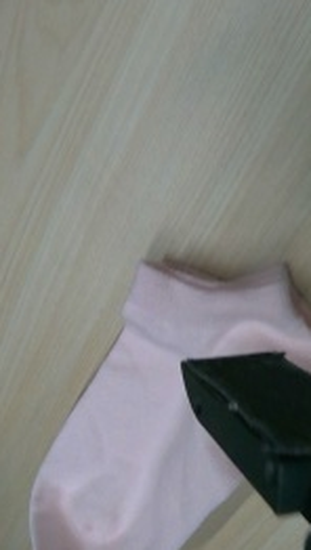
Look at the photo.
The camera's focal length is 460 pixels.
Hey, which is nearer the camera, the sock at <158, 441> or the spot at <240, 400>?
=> the spot at <240, 400>
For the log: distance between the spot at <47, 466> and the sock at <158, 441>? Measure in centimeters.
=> 6.8 cm
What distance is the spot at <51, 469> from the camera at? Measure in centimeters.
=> 24.9 cm
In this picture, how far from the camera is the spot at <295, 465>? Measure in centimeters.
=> 6.4 cm
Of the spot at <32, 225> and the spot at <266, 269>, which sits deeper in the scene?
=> the spot at <32, 225>
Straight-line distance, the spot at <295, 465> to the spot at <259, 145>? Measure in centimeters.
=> 12.9 cm
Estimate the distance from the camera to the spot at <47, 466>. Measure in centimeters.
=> 25.0 cm
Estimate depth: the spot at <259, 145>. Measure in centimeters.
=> 16.7 cm
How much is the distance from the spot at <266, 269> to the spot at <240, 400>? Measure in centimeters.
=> 11.0 cm
